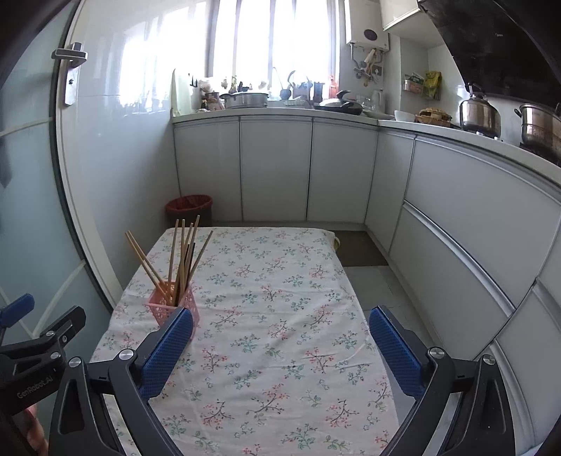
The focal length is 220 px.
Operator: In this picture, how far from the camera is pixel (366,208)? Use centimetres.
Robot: Approx. 132.8 centimetres
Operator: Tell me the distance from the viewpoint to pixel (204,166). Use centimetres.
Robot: Approx. 114.8 centimetres
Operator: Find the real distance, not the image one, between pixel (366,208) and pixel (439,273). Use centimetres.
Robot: Approx. 76.6 centimetres
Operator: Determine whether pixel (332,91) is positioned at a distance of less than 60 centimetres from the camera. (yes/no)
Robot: No
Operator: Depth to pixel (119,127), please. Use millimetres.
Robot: Approx. 551 millimetres
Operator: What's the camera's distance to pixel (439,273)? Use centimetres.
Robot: Approx. 64.8 centimetres
